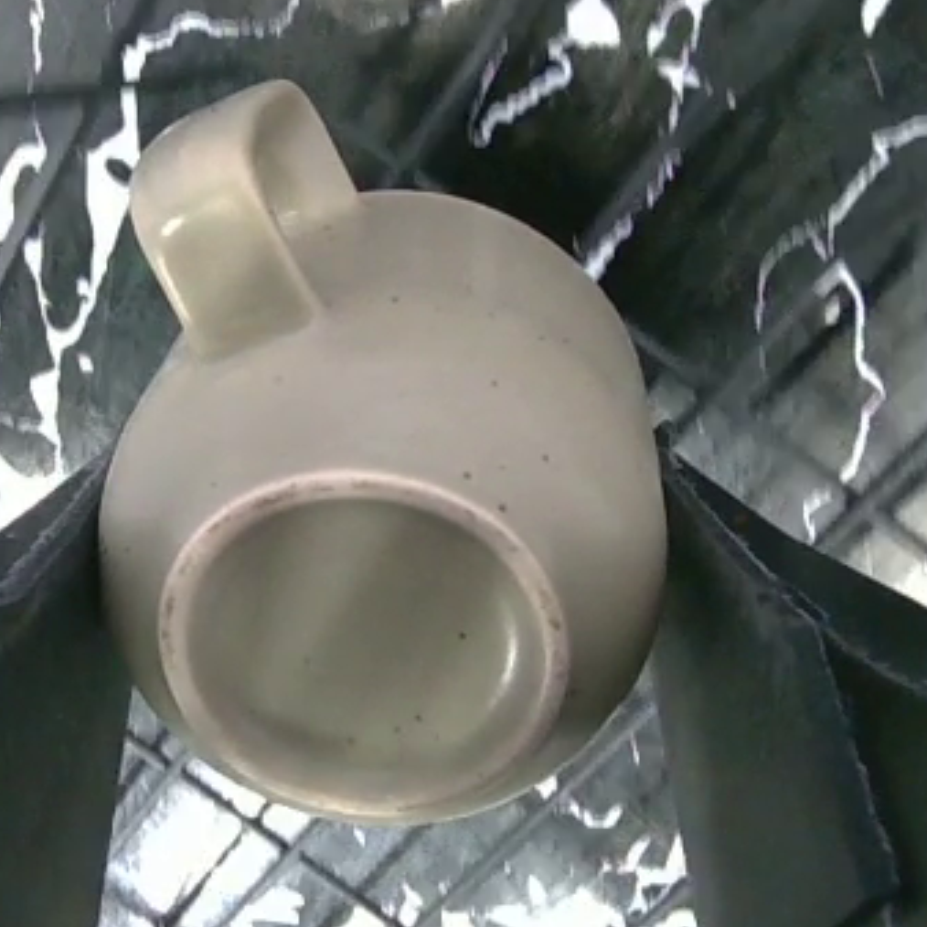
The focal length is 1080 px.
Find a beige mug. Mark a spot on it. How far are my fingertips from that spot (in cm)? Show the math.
Where the fingertips would meet: pixel (395, 475), depth ≈ 14.9 cm
Beige mug: pixel (399, 489), depth ≈ 9.7 cm
Ahead = object depth − fingertip depth = 9.7 − 14.9 = -5.2 cm
Right of the fingertips ≈ 0.1 cm
Down from the fingertips ≈ -0.5 cm
Straight-line distance = √(ahead² + right² + down²) = √((-5.2)² + 0.1² + (-0.5)²) = 5.2 cm
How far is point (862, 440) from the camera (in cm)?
16.7
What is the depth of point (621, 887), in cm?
20.7
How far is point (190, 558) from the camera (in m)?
0.100
